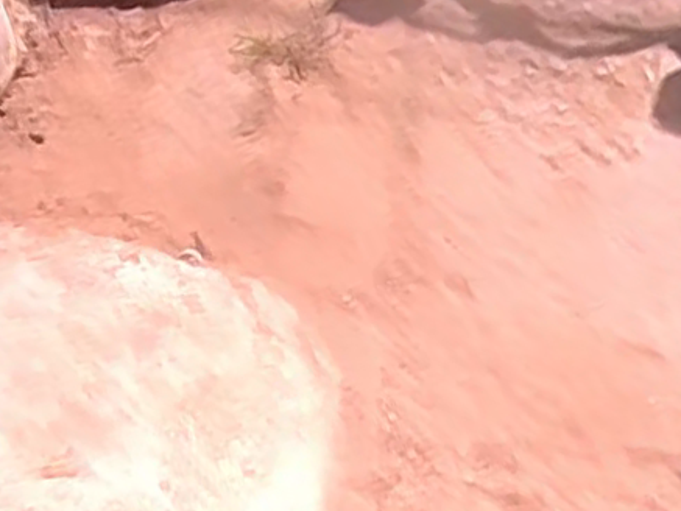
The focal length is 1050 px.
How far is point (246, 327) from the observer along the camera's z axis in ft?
3.500

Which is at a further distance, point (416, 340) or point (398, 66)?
point (398, 66)

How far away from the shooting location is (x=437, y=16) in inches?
57.15

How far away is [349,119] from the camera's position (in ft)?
4.311

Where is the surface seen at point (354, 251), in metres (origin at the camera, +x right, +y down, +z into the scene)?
(0.015, -0.004, 1.165)

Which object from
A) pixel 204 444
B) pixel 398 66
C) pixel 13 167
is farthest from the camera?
pixel 398 66

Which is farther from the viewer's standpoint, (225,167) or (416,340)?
(225,167)

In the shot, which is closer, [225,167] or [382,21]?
[225,167]

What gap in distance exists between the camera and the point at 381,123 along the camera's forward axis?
4.283ft

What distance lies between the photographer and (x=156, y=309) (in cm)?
104.9

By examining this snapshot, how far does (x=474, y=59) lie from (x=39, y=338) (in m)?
0.695

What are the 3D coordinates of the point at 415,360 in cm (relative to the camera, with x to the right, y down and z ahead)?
(7.7, 10.9, 110.2)

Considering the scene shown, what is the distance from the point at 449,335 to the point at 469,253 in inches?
4.35

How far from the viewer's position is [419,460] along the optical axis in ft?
3.407

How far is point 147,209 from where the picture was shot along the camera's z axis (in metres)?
1.189

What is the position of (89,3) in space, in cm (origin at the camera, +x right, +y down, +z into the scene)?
(-34.9, -35.1, 143.0)

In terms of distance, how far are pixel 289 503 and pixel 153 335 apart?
0.688ft

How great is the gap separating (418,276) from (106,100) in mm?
466

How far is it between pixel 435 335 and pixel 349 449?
16.3 cm

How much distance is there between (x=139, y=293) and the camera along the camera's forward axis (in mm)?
1058

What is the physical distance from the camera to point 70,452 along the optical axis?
94.1 cm

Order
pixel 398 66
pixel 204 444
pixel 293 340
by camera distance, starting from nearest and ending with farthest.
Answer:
1. pixel 204 444
2. pixel 293 340
3. pixel 398 66

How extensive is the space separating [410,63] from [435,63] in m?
0.033
